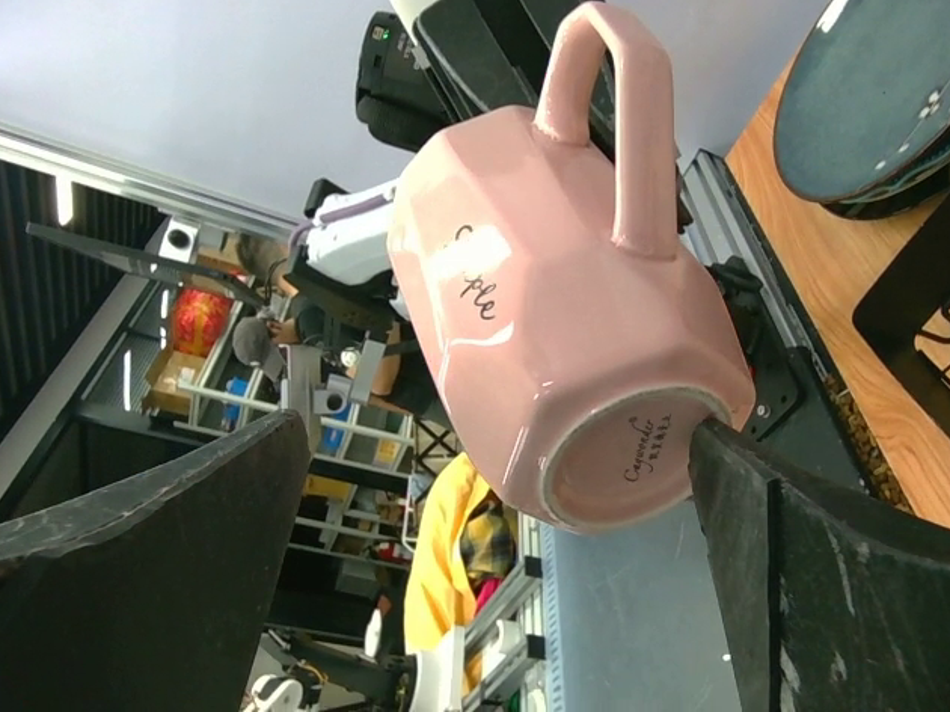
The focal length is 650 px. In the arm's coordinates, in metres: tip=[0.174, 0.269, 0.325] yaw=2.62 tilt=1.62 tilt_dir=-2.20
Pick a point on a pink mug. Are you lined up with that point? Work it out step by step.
Pink mug: at (563, 296)
Going straight down, the gripper lands at: (496, 424)
Offset right in the picture ≈ 0.034 m
Offset up in the picture ≈ 0.008 m
Picture right, in the arm's axes = (cos(yaw), sin(yaw)) = (cos(2.62), sin(2.62)) = (-0.867, 0.498)
Picture up, in the arm's axes = (-sin(yaw), cos(yaw)) = (-0.498, -0.867)
Move = offset right × picture right + offset up × picture up = 0.034 × (-0.867, 0.498) + 0.008 × (-0.498, -0.867) = (-0.033, 0.010) m
Goal = tip + move = (0.174, 0.269) + (-0.033, 0.010) = (0.141, 0.279) m
Distance to move = √((-0.033)² + 0.010²) = 0.034 m
Lined up (within 0.02 m)? 0.034 ≥ 0.02, so no
